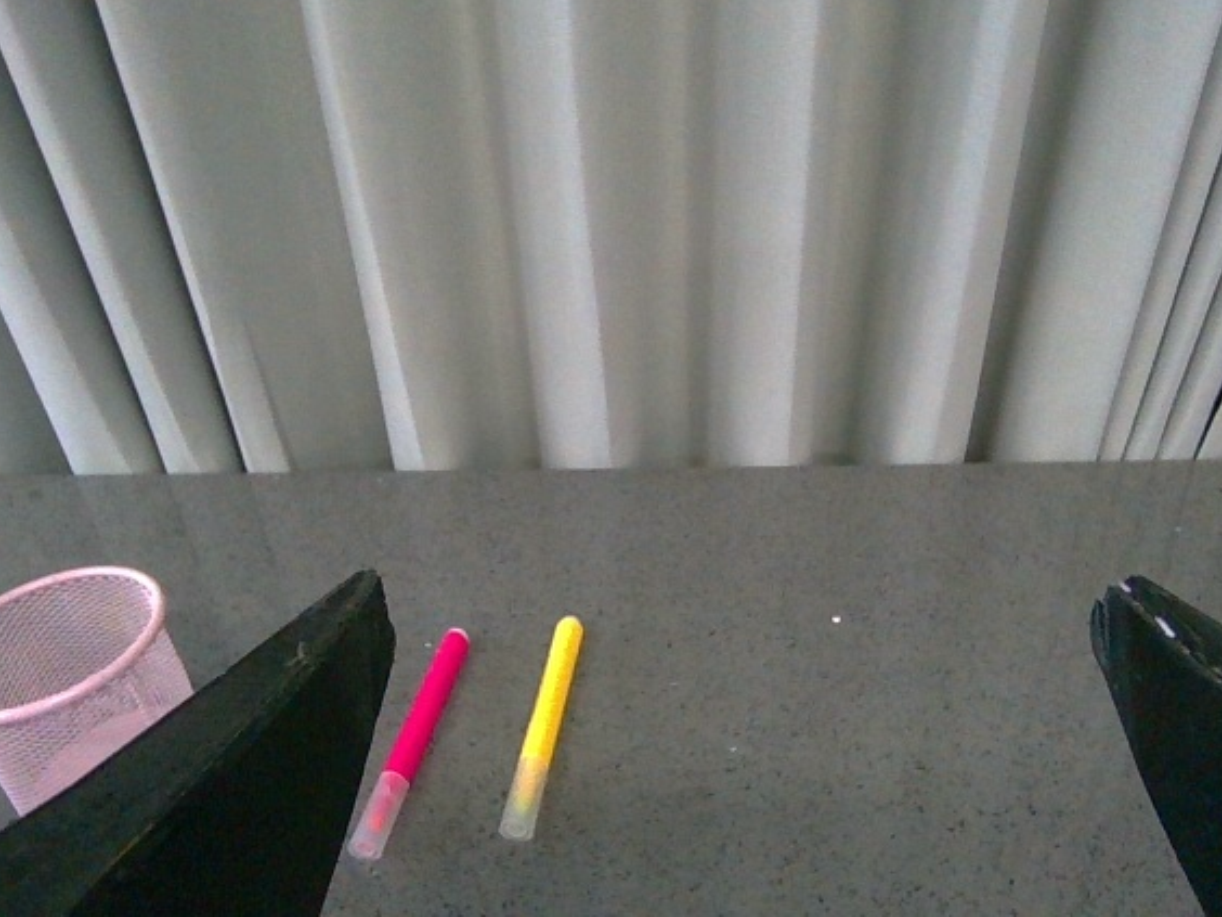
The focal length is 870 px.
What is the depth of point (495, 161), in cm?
60.2
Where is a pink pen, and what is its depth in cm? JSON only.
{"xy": [410, 748], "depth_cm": 41.8}
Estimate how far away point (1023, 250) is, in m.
0.61
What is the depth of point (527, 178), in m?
0.57
